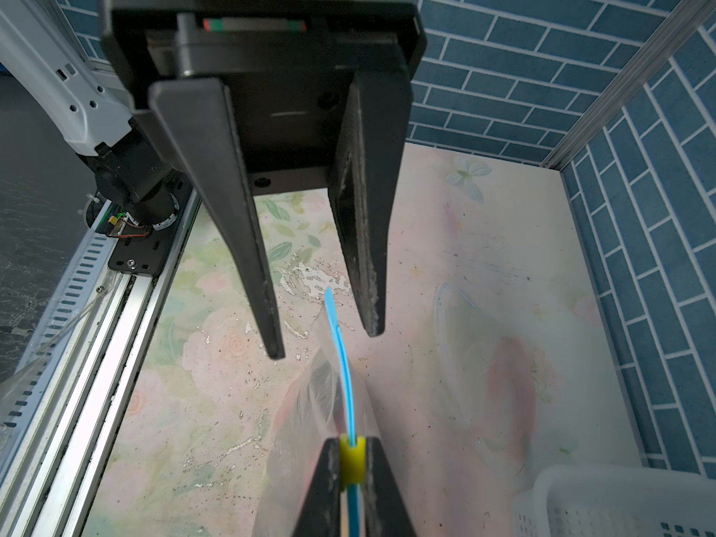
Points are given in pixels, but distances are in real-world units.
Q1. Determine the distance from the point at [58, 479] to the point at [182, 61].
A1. 46.2 centimetres

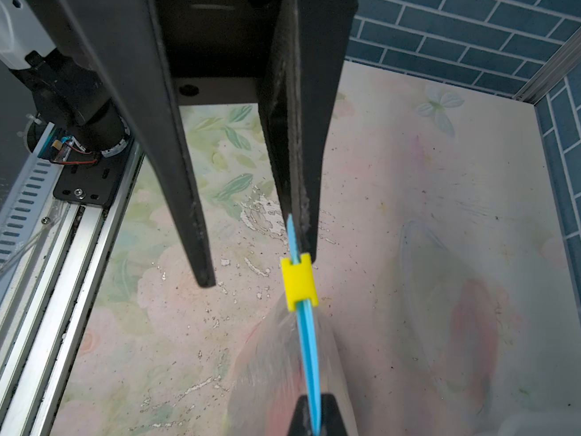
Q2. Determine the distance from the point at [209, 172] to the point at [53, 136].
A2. 22.2 centimetres

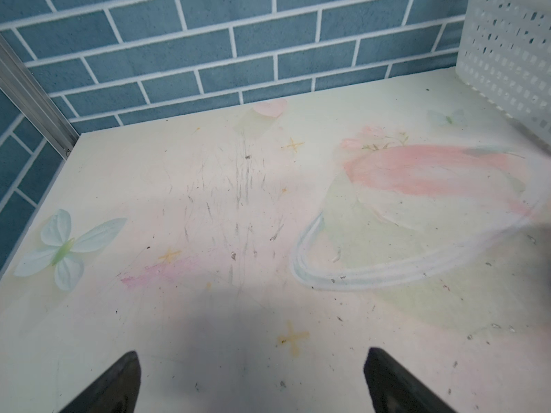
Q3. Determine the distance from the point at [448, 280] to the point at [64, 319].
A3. 33.2 centimetres

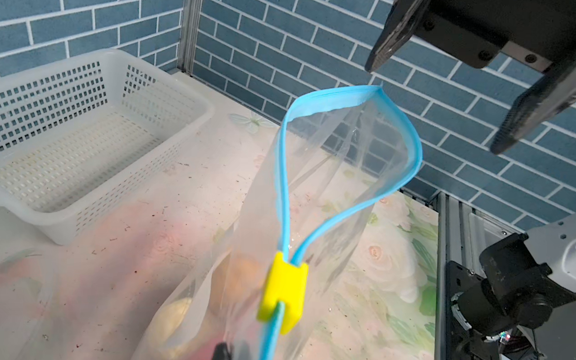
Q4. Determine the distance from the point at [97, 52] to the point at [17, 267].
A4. 37.5 centimetres

